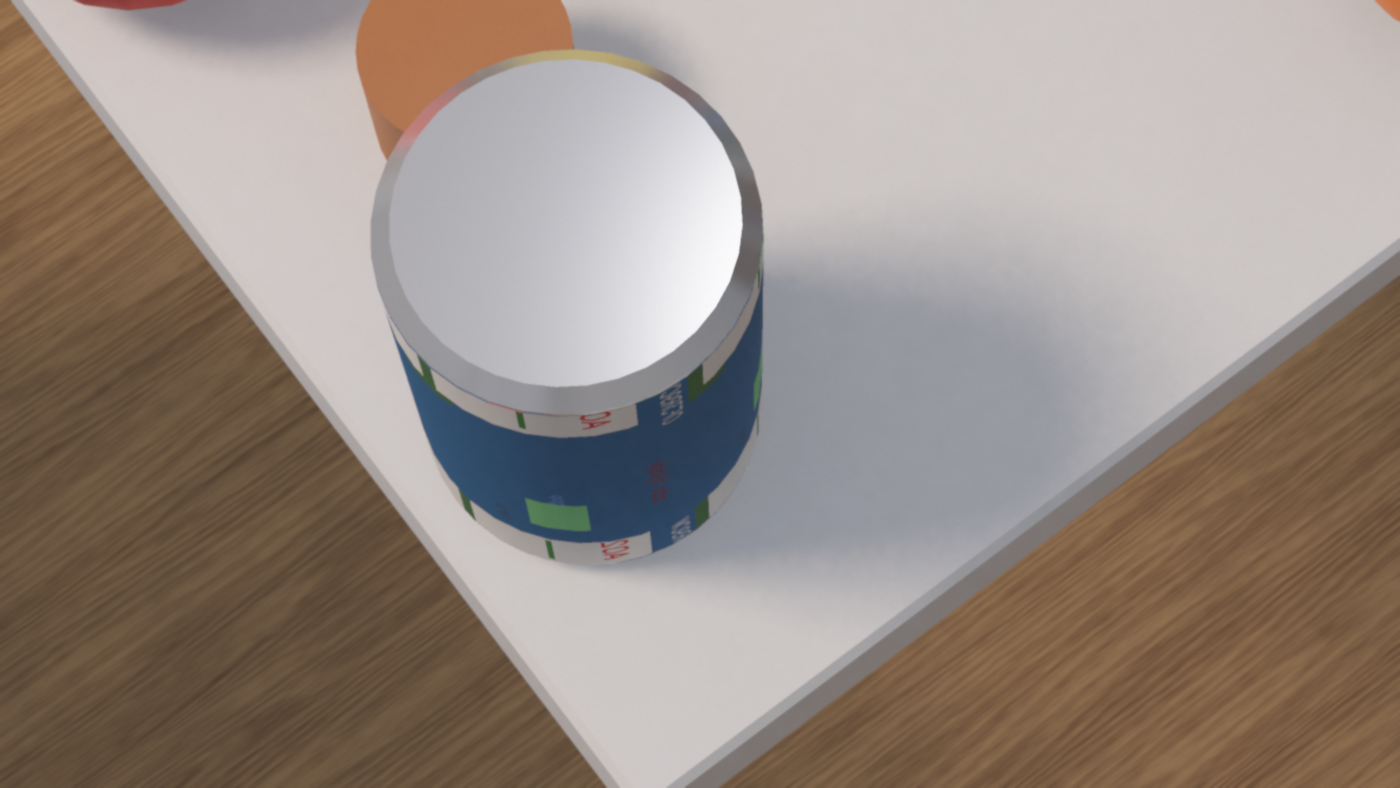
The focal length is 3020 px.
(1) Which one is less deep in the scene, the spot at pixel (x=1282, y=36) or the can @ (x=577, y=301)?
Solution: the can @ (x=577, y=301)
(2) Which is nearer to us in this shot, the spot at pixel (x=1034, y=723) or the spot at pixel (x=546, y=484)?
Solution: the spot at pixel (x=546, y=484)
(3) Is it the spot at pixel (x=562, y=551) or the spot at pixel (x=184, y=414) that's farther from the camera?
Solution: the spot at pixel (x=184, y=414)
(4) How far off is the spot at pixel (x=447, y=587) from whoever took this picture? No need to be exact. Write numbers in words.
Solution: one hundred forty-seven centimetres
(5) How far does the spot at pixel (x=364, y=673) lie from the point of view of this shot? No need to be exact. Write numbers in words.
Solution: one hundred forty-six centimetres
(6) Estimate the real-world distance between the spot at pixel (x=1282, y=36) and the can @ (x=577, y=301). No need to be exact. Write numbers in words.
Solution: twenty-two centimetres
